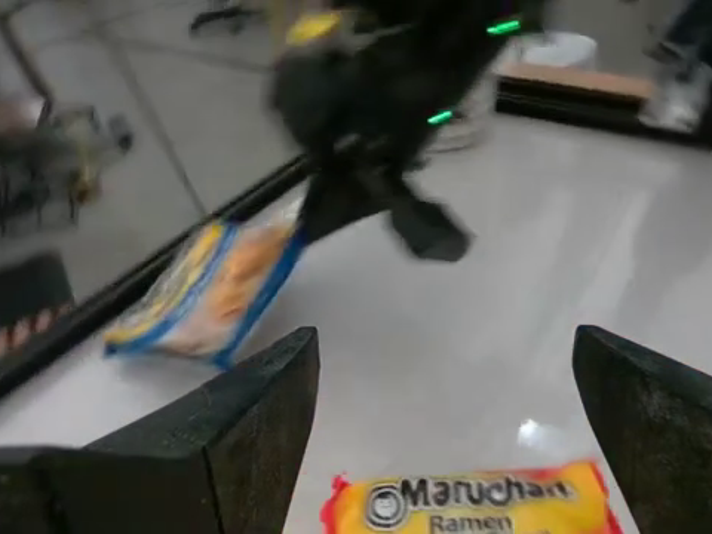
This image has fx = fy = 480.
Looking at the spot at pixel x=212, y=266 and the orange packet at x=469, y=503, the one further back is the spot at pixel x=212, y=266.
